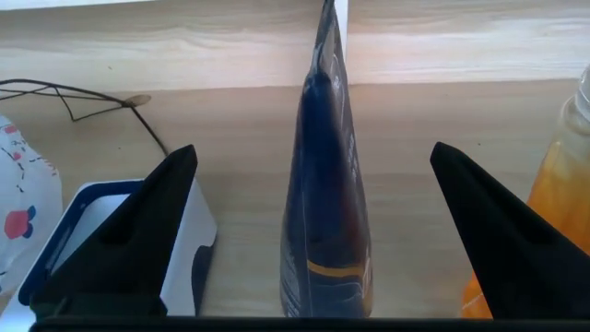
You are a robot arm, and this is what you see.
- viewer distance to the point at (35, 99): 52.5 cm
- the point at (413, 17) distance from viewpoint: 40.8 cm
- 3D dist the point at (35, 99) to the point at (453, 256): 67.4 cm
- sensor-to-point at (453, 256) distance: 23.2 cm
